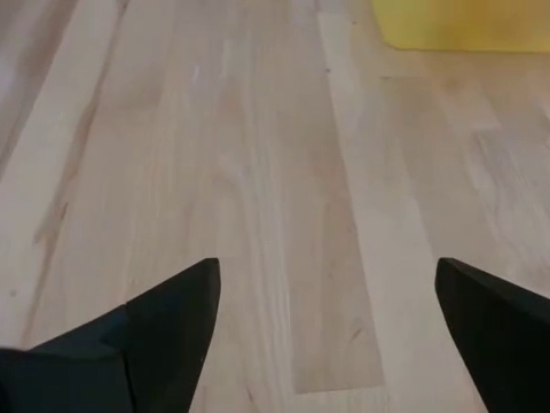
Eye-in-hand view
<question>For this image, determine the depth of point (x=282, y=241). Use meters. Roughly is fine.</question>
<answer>0.24 m from the camera.</answer>
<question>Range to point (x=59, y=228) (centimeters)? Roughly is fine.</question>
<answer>23 cm, roughly.</answer>
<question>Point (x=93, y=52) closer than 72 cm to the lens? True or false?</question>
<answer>true</answer>
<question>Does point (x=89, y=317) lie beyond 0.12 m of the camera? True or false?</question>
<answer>true</answer>
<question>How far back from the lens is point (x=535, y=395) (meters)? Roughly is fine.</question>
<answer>That's 0.07 m.</answer>
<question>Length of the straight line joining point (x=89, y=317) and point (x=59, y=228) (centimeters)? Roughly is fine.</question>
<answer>Around 6 cm.</answer>
